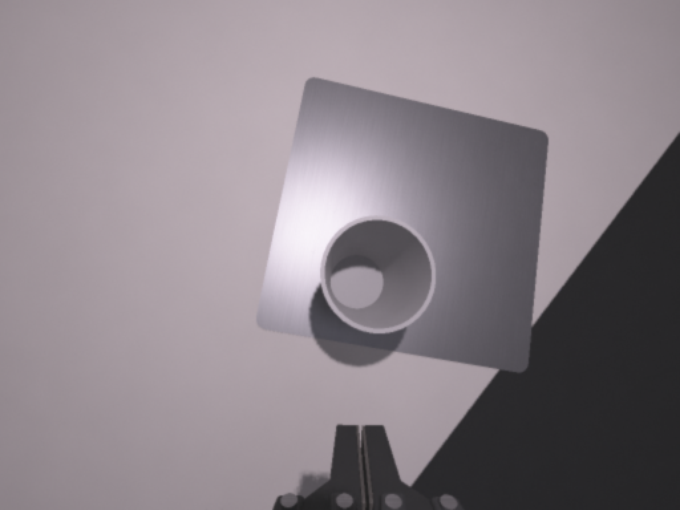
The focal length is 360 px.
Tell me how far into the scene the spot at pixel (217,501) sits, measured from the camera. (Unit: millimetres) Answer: 298
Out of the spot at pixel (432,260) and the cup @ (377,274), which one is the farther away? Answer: cup @ (377,274)
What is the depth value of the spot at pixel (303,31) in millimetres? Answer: 365
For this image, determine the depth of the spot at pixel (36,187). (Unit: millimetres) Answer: 315
